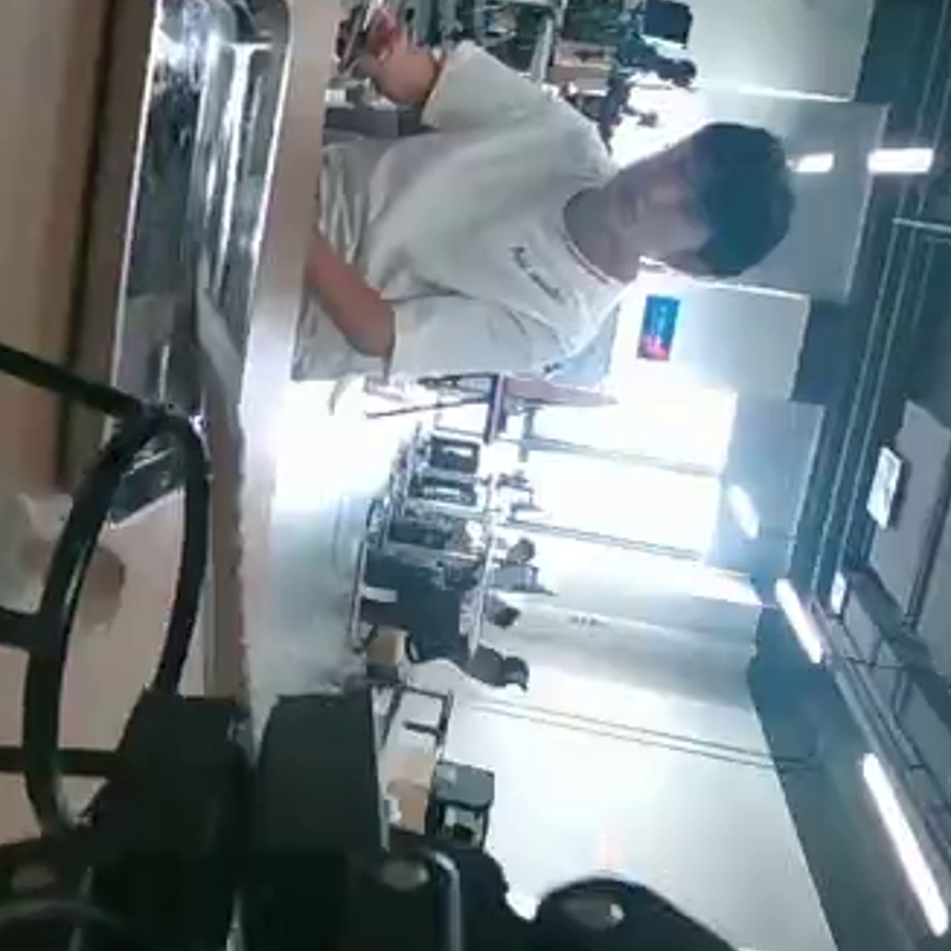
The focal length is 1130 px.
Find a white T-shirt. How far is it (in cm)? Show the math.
Pixel: (446, 219)
Edge pixels: (361, 273), (606, 158)
Apparent size = √((606 - 361)² + (273 - 158)²) = 271 px
Physical size ≈ 37.9 cm
Depth = focal length · physical size / apparent size = 1130 · 37.9 / 271 = 158.0 cm
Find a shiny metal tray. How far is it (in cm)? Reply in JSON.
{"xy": [193, 97], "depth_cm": 55.2}
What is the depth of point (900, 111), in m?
5.650
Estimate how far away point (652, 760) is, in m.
5.689
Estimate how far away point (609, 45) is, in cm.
574.4
